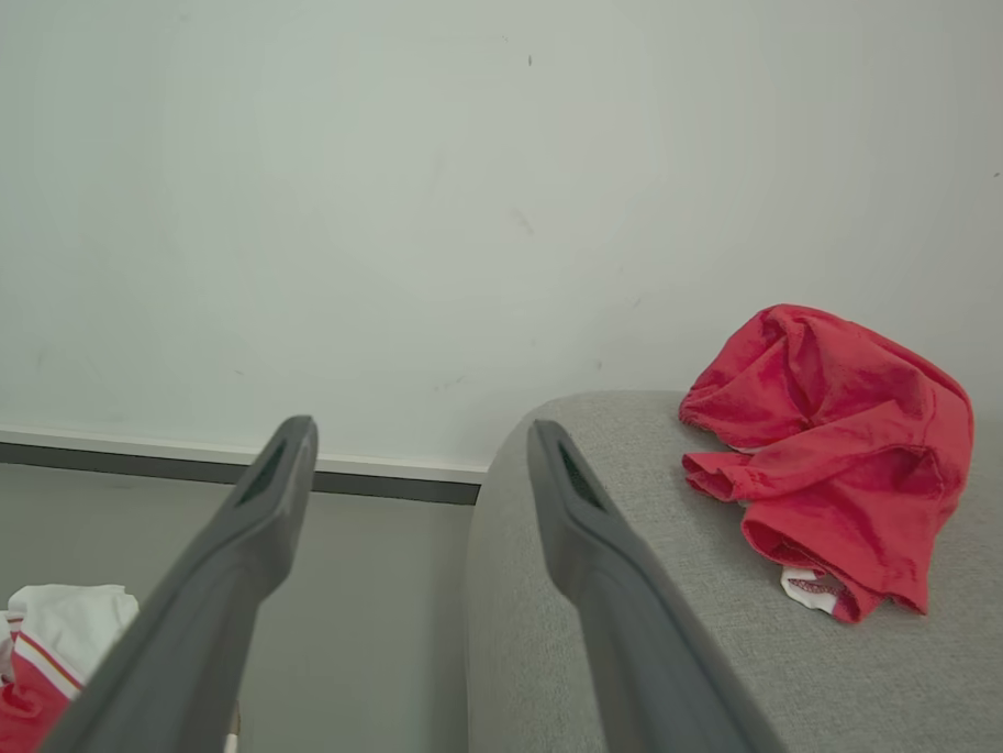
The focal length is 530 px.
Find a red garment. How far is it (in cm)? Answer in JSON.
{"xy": [842, 413], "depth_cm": 30.5}
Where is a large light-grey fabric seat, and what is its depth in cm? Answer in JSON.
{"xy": [998, 674], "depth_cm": 21.3}
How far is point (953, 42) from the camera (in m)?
0.503
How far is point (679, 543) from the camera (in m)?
0.299
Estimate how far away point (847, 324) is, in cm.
34.3
